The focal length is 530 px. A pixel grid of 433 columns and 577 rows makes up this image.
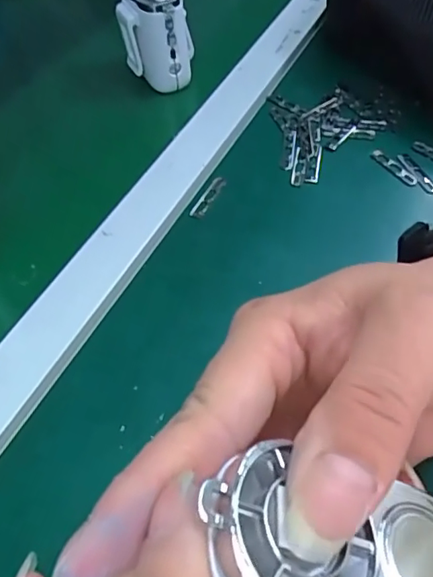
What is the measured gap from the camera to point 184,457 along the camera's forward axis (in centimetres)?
12.4

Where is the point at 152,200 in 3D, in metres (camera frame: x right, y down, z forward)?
(-0.047, -0.066, 0.393)

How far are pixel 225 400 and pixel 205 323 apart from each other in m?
0.19

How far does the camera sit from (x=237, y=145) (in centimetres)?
42.8

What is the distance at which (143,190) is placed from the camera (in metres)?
0.40

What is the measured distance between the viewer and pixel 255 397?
0.452ft

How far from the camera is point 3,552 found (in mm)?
265

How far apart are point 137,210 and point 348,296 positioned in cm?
26.3

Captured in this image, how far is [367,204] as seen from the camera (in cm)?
38.7

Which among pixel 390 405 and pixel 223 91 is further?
pixel 223 91

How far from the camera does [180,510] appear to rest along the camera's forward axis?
4.34 inches

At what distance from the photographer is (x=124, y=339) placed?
324 mm

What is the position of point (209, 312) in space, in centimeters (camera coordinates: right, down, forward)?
(-0.4, 1.5, 33.4)

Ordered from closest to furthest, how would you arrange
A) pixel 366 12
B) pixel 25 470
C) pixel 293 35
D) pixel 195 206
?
pixel 25 470 < pixel 195 206 < pixel 366 12 < pixel 293 35

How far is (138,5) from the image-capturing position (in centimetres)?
42.2

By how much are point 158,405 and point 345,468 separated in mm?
202

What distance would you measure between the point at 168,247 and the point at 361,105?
0.712ft

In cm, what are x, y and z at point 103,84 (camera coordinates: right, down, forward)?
(-10.6, -19.2, 49.4)

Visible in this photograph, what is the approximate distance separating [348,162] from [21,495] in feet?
1.03

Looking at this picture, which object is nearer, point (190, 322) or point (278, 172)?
point (190, 322)

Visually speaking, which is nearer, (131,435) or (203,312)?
(131,435)

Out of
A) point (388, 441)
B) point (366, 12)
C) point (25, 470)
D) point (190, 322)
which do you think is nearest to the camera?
point (388, 441)

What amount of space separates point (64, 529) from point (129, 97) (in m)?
0.37
